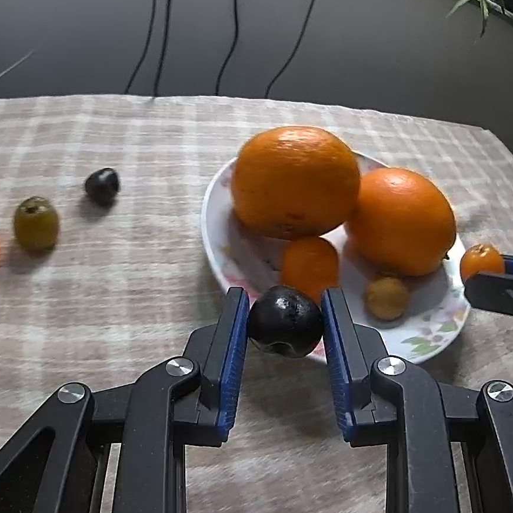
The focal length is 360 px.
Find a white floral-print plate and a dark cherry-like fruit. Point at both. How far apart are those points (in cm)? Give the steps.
White floral-print plate: pixel (241, 259), depth ~ 19.6 cm
Dark cherry-like fruit: pixel (284, 322), depth ~ 10.9 cm
Gap in the image plane ~ 2.5 cm
Depth gap = 19.6 - 10.9 = 8.7 cm
Distance = sqrt(gap in the image plane**2 + depth gap**2) = sqrt(2.5**2 + 8.7**2) = 9.1 cm
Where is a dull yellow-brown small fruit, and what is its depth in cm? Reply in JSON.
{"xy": [385, 296], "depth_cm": 19.7}
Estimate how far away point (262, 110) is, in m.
0.358
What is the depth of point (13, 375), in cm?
12.7
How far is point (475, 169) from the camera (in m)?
0.400
